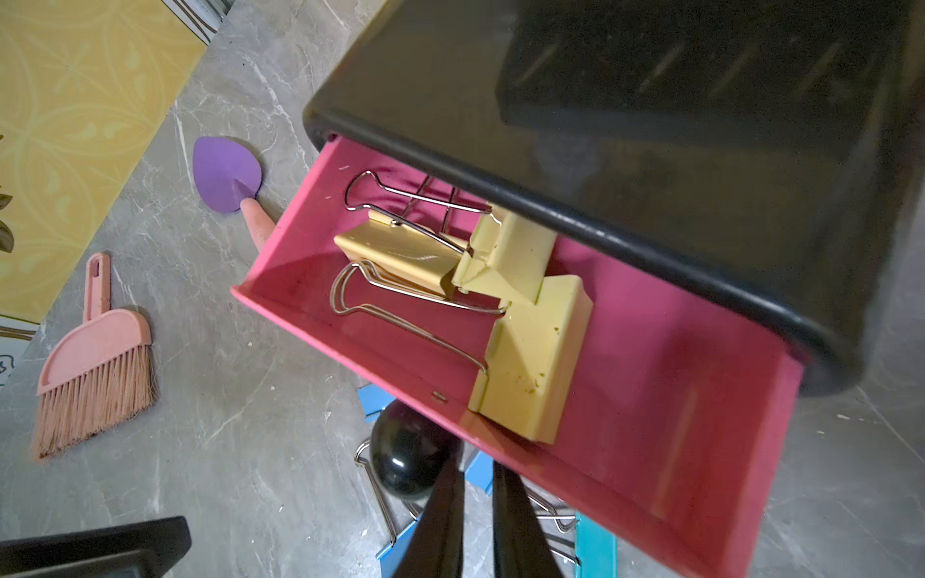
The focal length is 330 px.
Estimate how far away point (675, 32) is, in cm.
9.2
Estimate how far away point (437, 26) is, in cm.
11.6
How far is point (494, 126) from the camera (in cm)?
9.4
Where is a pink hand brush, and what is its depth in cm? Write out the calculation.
Position in the image: (94, 380)
Edges: (92, 436), (106, 255)
Span in the image = √((106 − 92)² + (436 − 255)²) = 182 px
Actual span ≈ 18.6 cm
Distance = focal length × actual span ÷ span in the image = 330 × 18.6 ÷ 182 = 33.7 cm
